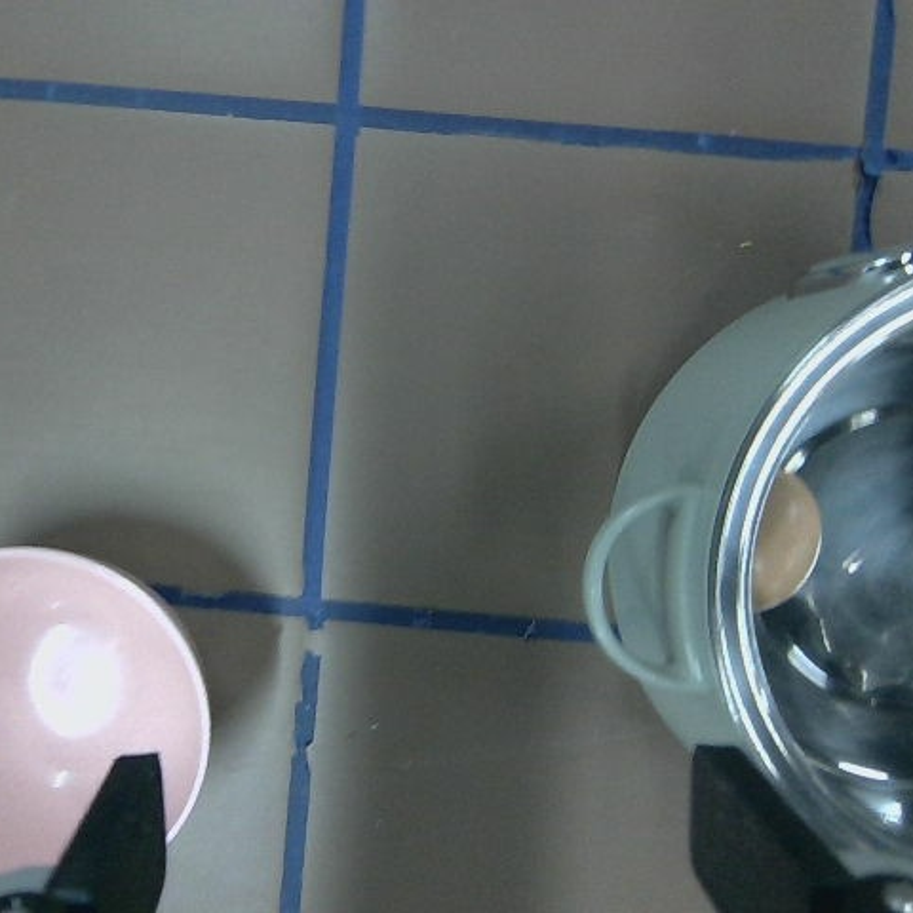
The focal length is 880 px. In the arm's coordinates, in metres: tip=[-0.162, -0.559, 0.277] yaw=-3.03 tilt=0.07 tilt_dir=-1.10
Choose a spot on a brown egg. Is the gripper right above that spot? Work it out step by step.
Brown egg: pixel (790, 531)
Where the gripper would land: (392, 552)
Gap right in the picture ~ 0.160 m
Gap up in the picture ~ 0.019 m
Picture right, in the arm's axes = (cos(yaw), sin(yaw)) = (cos(-3.03), sin(-3.03)) = (-0.994, -0.111)
Picture up, in the arm's axes = (-sin(yaw), cos(yaw)) = (0.111, -0.994)
Move = gap right * picture right + gap up * picture up = 0.160 * (-0.994, -0.111) + 0.019 * (0.111, -0.994) = (-0.157, -0.037) m
New position = tip + move = (-0.162, -0.559) + (-0.157, -0.037) = (-0.319, -0.596) m
Distance to move = sqrt((-0.157)**2 + (-0.037)**2) = 0.161 m
Lined up (within 0.02 m)? 0.161 >= 0.02, so no
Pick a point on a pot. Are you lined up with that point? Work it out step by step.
Pot: pixel (756, 670)
Where the gripper would land: (392, 552)
Gap right in the picture ~ 0.118 m
Gap up in the picture ~ -0.018 m
Picture right, in the arm's axes = (cos(yaw), sin(yaw)) = (cos(-3.03), sin(-3.03)) = (-0.994, -0.111)
Picture up, in the arm's axes = (-sin(yaw), cos(yaw)) = (0.111, -0.994)
Move = gap right * picture right + gap up * picture up = 0.118 * (-0.994, -0.111) + (-0.018) * (0.111, -0.994) = (-0.119, 0.005) m
New position = tip + move = (-0.162, -0.559) + (-0.119, 0.005) = (-0.281, -0.554) m
Distance to move = sqrt((-0.119)**2 + 0.005**2) = 0.119 m
Lined up (within 0.02 m)? 0.119 >= 0.02, so no
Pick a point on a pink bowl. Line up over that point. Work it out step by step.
Pink bowl: pixel (19, 666)
Where the gripper would land: (392, 552)
Gap right in the picture ~ -0.181 m
Gap up in the picture ~ -0.051 m
Picture right, in the arm's axes = (cos(yaw), sin(yaw)) = (cos(-3.03), sin(-3.03)) = (-0.994, -0.111)
Picture up, in the arm's axes = (-sin(yaw), cos(yaw)) = (0.111, -0.994)
Move = gap right * picture right + gap up * picture up = -0.181 * (-0.994, -0.111) + (-0.051) * (0.111, -0.994) = (0.174, 0.071) m
New position = tip + move = (-0.162, -0.559) + (0.174, 0.071) = (0.012, -0.488) m
Distance to move = sqrt(0.174**2 + 0.071**2) = 0.188 m
Lined up to begin with (within 0.02 m)? 0.188 >= 0.02, so no
